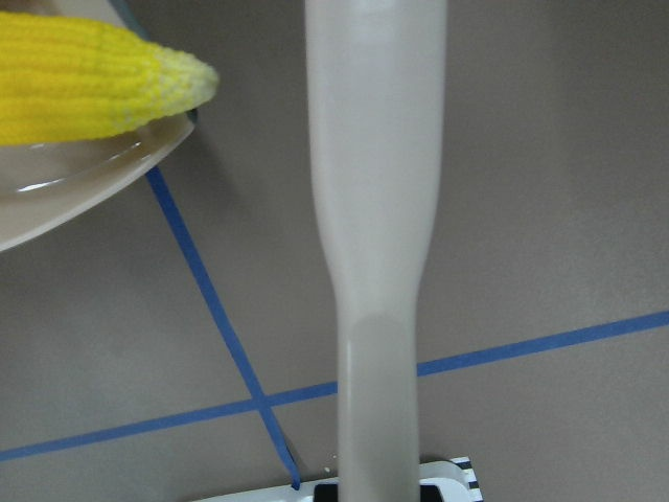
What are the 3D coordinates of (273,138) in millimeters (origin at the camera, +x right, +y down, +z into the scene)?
(-36, -63, 276)

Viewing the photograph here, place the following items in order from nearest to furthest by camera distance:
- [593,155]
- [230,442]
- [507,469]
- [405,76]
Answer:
[405,76]
[593,155]
[507,469]
[230,442]

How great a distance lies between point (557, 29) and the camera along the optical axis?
236mm

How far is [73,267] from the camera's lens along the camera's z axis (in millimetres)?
328

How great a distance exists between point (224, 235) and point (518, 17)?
0.667ft

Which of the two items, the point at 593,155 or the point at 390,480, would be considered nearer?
the point at 390,480

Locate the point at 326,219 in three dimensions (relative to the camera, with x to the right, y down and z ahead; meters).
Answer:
(-0.002, -0.008, 0.121)

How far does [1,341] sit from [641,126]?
0.446 meters

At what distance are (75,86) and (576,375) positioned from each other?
0.316 meters

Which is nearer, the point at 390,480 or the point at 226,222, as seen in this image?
the point at 390,480

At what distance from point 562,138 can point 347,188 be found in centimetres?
18.8

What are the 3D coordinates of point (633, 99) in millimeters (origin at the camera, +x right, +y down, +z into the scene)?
(151, -76, 244)

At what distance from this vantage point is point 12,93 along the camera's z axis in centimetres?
17.1

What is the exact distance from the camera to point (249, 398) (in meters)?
0.354

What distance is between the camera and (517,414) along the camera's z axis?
1.074ft

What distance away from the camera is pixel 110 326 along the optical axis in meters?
0.344

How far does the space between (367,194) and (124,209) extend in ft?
0.779

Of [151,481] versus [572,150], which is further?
[151,481]

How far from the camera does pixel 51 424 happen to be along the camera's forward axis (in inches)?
15.38

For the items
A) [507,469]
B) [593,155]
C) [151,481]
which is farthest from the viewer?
[151,481]

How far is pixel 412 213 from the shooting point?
117 mm

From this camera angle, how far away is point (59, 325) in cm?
35.0

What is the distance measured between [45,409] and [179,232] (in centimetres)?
20.7
